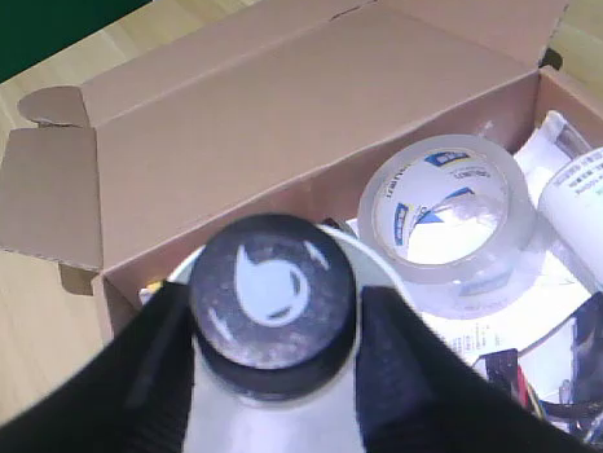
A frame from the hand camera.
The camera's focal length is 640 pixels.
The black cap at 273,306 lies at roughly 11 centimetres from the camera.
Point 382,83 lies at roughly 47 centimetres from the camera.
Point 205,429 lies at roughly 13 centimetres from the camera.
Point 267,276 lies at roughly 11 centimetres from the camera.
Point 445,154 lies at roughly 40 centimetres from the camera.
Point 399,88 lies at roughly 46 centimetres from the camera.
